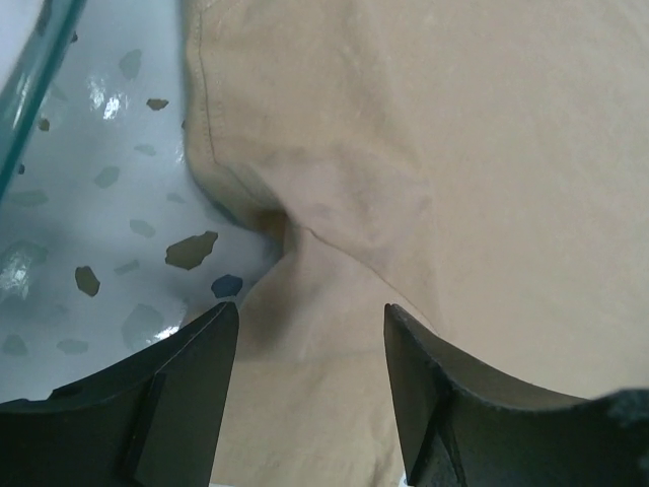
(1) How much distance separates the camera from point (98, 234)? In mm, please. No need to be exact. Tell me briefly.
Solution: 169 millimeters, roughly.
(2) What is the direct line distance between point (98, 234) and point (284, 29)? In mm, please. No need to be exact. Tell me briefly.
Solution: Best guess: 131 millimeters.
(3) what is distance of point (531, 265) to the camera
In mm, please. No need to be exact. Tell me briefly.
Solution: Maybe 314 millimeters.
